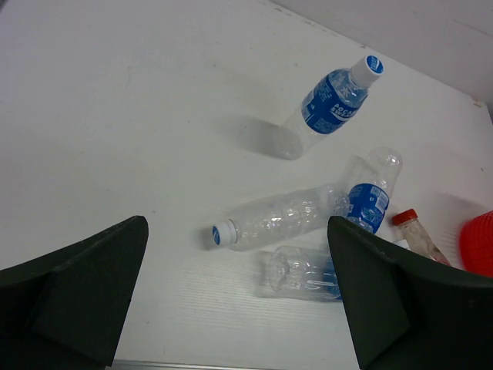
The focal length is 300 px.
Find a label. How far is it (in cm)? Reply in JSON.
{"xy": [368, 200], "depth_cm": 46.0}
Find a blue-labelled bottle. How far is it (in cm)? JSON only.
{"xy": [329, 105], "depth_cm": 37.6}
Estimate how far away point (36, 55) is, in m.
0.408
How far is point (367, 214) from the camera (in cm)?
45.0
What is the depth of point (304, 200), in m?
0.487
